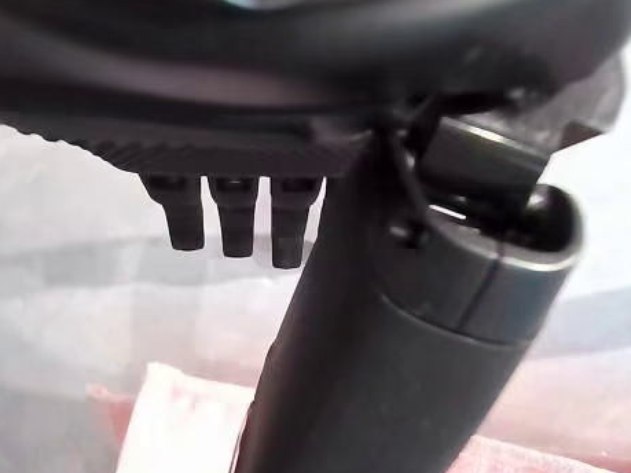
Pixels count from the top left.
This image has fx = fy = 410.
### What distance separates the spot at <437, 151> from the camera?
approx. 53 mm

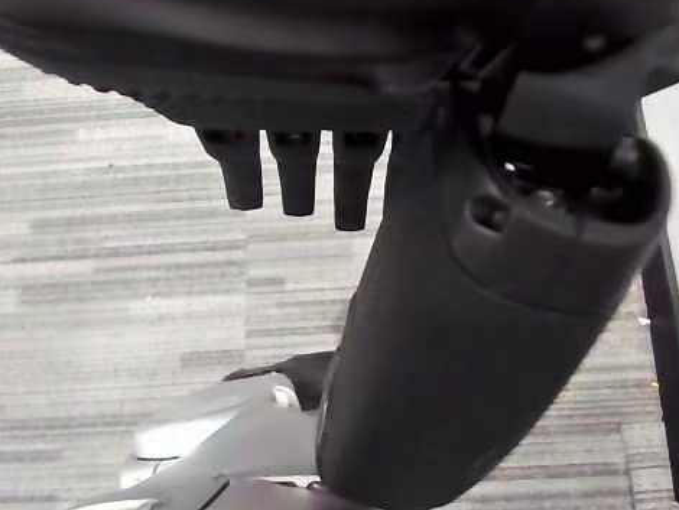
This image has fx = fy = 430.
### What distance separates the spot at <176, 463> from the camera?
approx. 155 mm

